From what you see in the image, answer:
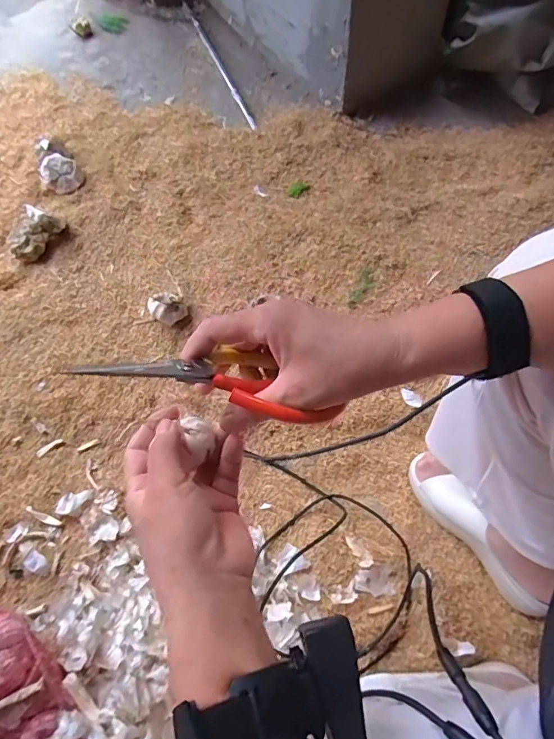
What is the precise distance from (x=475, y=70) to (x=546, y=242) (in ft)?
2.86

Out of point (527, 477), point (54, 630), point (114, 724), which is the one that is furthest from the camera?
point (54, 630)

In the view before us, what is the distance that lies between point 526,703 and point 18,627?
0.58 m

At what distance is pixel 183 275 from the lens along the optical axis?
2.772ft

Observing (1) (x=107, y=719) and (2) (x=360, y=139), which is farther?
(2) (x=360, y=139)

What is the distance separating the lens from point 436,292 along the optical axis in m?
0.81

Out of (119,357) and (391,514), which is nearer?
(391,514)

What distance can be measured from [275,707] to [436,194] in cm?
90.6

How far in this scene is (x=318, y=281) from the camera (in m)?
0.82

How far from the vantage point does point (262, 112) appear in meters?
1.02

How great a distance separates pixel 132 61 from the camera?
106.2 centimetres

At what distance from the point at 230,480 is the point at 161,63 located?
1.11 meters

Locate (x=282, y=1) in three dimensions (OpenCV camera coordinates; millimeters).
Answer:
(11, -750, 920)

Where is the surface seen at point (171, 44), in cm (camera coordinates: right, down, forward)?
(-25.0, -77.1, 106.8)

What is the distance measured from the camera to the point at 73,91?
3.395ft

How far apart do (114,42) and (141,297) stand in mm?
709

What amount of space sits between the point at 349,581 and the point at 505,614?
21.6cm

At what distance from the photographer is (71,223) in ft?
2.94

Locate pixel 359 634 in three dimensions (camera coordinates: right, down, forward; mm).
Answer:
(108, 348, 592)

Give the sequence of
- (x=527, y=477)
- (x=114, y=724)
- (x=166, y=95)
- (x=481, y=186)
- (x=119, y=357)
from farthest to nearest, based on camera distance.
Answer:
(x=166, y=95) > (x=481, y=186) > (x=119, y=357) > (x=114, y=724) > (x=527, y=477)

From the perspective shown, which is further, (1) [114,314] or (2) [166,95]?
(2) [166,95]

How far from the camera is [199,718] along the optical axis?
0.720ft

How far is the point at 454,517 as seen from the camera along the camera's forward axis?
634 mm
